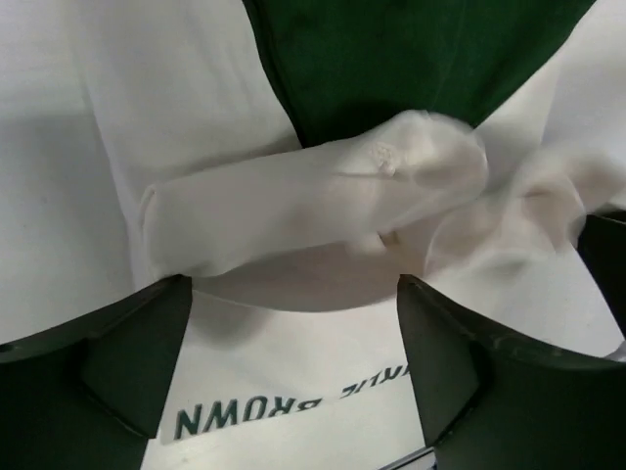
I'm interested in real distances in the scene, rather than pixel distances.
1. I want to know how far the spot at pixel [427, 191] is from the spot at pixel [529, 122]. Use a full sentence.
In the real scene, the spot at pixel [427, 191] and the spot at pixel [529, 122] are separated by 4.6in, point to point.
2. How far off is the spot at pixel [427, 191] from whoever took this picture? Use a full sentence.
In this image, the depth of the spot at pixel [427, 191] is roughly 6.6in.
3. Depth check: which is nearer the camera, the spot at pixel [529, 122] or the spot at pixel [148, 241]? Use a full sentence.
Of the spot at pixel [148, 241] and the spot at pixel [529, 122], the one nearer the lens is the spot at pixel [148, 241].
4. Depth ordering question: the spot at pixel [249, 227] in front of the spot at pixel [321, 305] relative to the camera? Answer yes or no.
yes
